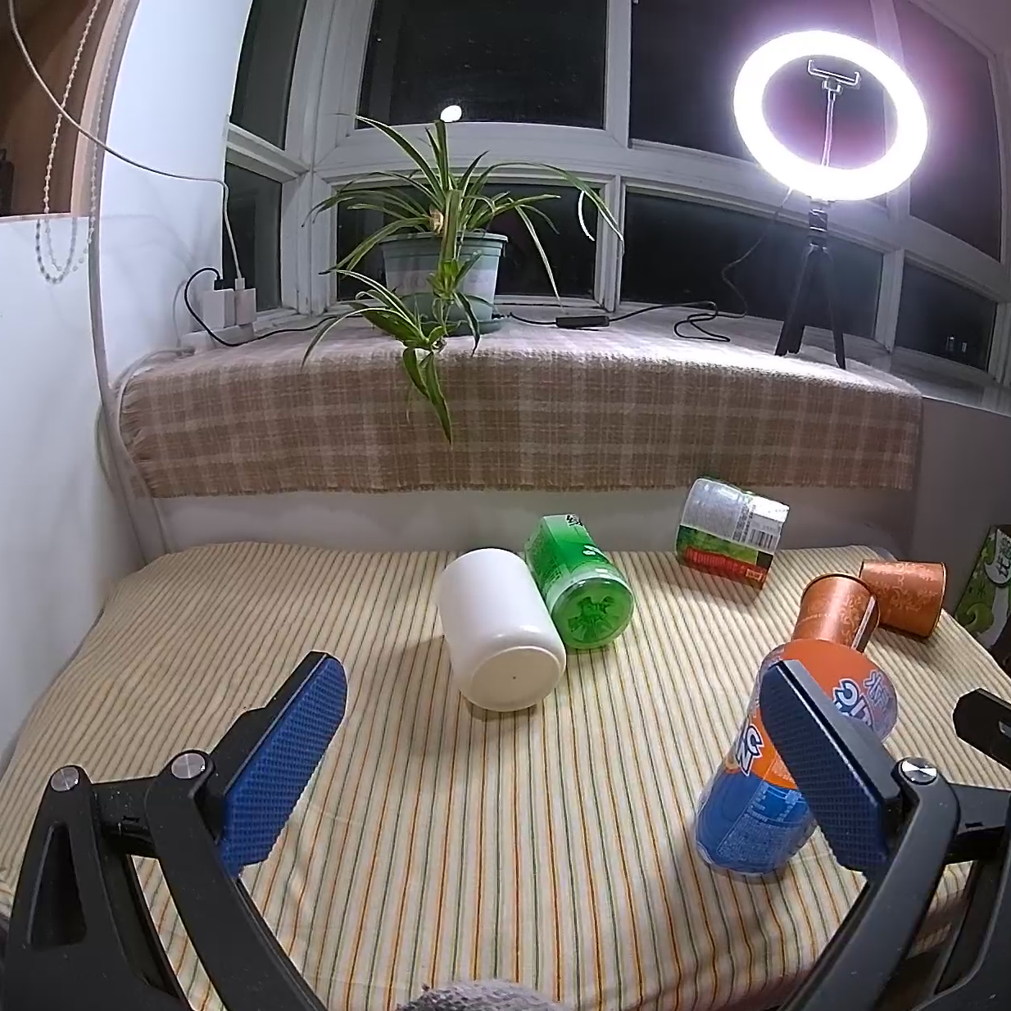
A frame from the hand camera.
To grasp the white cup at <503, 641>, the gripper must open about 67 mm.
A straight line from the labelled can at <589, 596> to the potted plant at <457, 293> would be 260 mm long.
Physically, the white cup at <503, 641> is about 113 mm in length.
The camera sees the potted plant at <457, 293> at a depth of 376 mm.
